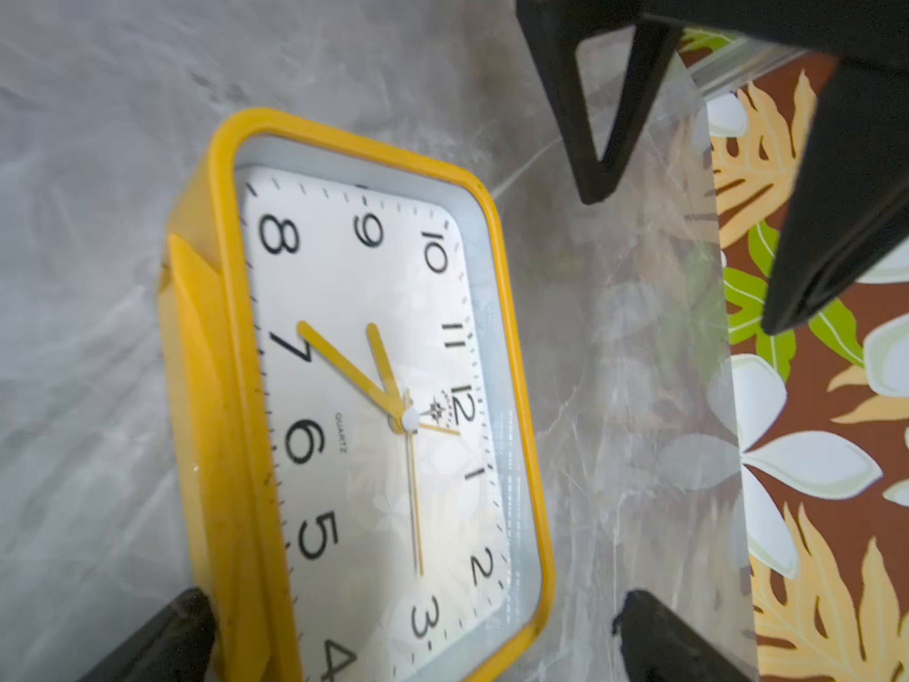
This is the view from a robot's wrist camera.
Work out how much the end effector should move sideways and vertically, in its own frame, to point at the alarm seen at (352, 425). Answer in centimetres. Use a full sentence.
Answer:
In gripper coordinates, pointing the fingers straight at the alarm seen at (352, 425) calls for a shift of 1.7 centimetres to the left and 2.6 centimetres up.
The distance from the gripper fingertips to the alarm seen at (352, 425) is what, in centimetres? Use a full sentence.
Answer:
The distance separating the alarm seen at (352, 425) from the fingertips is 4.5 centimetres.
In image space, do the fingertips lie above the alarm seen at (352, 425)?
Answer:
No.
